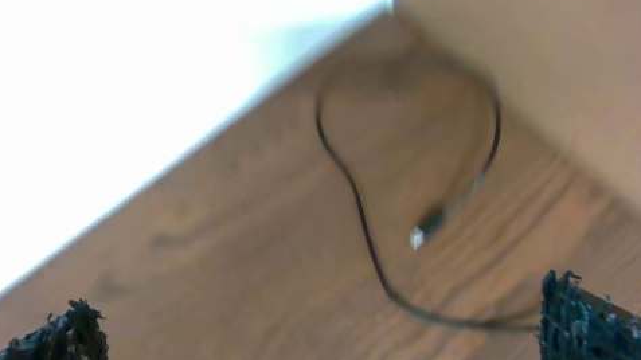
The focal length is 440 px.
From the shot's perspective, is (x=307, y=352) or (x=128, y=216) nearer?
(x=307, y=352)

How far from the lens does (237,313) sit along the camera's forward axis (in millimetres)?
438

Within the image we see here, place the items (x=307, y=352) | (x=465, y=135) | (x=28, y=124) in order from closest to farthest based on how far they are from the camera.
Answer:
(x=28, y=124)
(x=307, y=352)
(x=465, y=135)

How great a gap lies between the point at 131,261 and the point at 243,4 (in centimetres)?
30.1

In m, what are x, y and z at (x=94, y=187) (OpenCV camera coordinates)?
(-0.242, 0.008, 0.460)

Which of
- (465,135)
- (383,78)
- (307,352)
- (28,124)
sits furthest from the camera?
(383,78)

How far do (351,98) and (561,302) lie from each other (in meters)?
0.43

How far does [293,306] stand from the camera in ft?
1.41

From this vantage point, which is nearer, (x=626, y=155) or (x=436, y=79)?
(x=626, y=155)

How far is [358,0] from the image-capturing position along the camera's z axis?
0.51m

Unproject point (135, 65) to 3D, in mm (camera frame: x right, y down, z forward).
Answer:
(-165, -102, 382)

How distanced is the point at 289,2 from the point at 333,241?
0.25 metres

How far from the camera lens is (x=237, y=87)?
0.49 metres

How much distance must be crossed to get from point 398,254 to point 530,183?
0.475 ft

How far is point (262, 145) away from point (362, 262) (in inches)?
6.89

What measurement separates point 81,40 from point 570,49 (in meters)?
0.39

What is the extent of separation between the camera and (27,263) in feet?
1.58

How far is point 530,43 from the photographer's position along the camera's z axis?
1.246 ft

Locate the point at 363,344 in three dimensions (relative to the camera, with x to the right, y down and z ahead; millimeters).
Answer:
(40, 152, 405)

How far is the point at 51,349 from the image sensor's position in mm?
75

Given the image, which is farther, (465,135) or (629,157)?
(465,135)

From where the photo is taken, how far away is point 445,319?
1.308 ft

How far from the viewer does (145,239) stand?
48.6 centimetres
